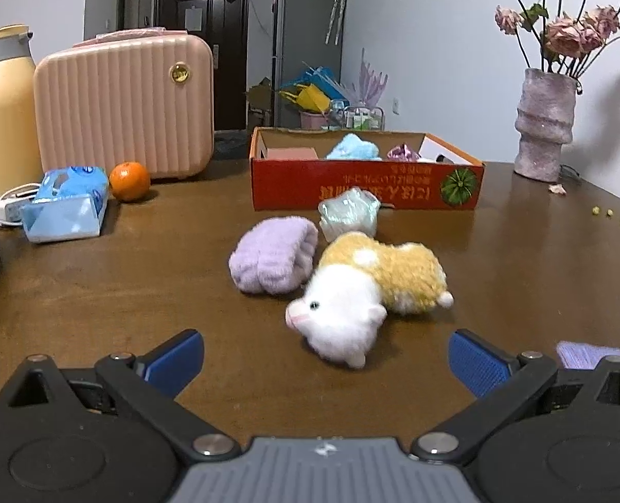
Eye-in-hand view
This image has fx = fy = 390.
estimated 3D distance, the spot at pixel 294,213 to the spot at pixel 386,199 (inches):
4.9
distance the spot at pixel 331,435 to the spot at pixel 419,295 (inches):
5.1
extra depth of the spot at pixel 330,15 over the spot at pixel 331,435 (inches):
98.5
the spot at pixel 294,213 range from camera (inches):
19.5
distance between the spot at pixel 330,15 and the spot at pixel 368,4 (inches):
23.9
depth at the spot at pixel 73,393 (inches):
2.8
